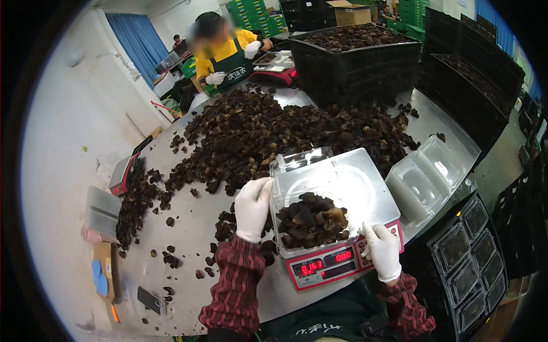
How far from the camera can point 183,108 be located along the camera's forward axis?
2.734 m

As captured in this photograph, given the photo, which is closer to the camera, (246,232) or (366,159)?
(246,232)

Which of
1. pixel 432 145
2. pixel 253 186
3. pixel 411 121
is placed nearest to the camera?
pixel 253 186

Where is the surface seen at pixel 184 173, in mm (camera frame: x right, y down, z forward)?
(-502, -30, 729)

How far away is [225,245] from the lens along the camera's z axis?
0.989 ft

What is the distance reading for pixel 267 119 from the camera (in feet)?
2.282

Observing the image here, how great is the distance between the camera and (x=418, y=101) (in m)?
0.636

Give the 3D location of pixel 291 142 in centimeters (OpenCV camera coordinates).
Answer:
(0.8, -13.9, 63.7)

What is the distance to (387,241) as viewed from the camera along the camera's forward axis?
27.2 centimetres

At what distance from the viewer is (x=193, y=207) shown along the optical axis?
63.0 centimetres

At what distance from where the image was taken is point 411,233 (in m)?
0.418

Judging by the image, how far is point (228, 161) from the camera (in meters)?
0.641

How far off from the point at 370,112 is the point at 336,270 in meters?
0.583

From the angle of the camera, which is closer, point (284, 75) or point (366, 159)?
point (366, 159)

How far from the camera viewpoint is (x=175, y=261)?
20.06 inches

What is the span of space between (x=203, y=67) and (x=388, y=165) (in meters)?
1.296

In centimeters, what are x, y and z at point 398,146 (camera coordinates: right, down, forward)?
(37.9, -11.7, 52.0)

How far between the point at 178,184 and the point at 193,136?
29.5 cm

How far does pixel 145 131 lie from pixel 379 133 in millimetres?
2980

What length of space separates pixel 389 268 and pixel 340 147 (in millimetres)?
404

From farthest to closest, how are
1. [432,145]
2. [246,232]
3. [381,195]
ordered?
[432,145], [381,195], [246,232]

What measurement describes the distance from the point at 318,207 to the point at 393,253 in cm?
17.8

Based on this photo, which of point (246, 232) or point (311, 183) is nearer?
point (246, 232)
